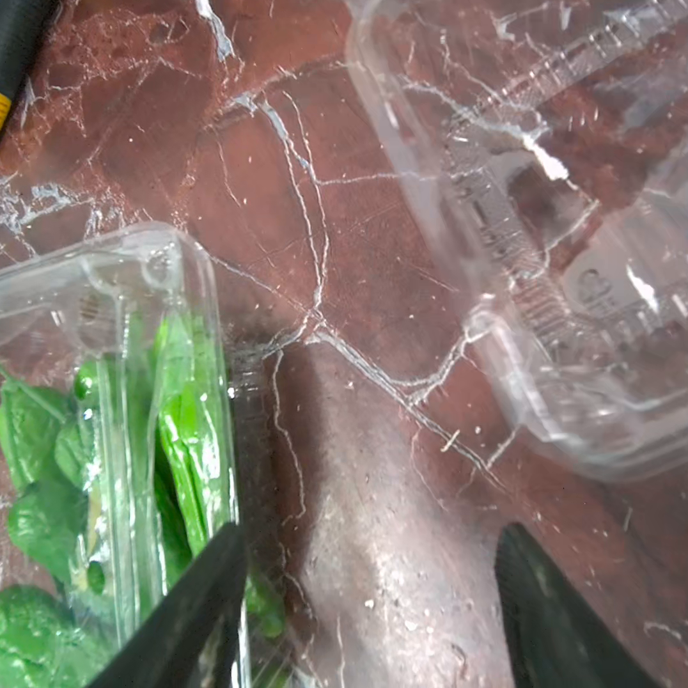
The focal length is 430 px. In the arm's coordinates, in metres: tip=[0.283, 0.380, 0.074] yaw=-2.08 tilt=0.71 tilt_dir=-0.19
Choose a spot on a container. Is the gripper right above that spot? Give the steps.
Container: pixel (683, 119)
Going straight down, the gripper lands at: (413, 488)
Offset right in the picture ≈ 0.094 m
Offset up in the picture ≈ 0.117 m
Picture right, in the arm's axes = (cos(yaw), sin(yaw)) = (cos(-2.08), sin(-2.08)) = (-0.487, -0.873)
Picture up, in the arm's axes = (-sin(yaw), cos(yaw)) = (0.873, -0.487)
Move = offset right * picture right + offset up * picture up = 0.094 * (-0.487, -0.873) + 0.117 * (0.873, -0.487) = (0.056, -0.139) m
Target = tip + move = (0.283, 0.380) + (0.056, -0.139) = (0.339, 0.241) m
Distance to move = sqrt(0.056^2 + (-0.139)^2) = 0.150 m
Lined up (within 0.02 m)? 0.150 >= 0.02, so no
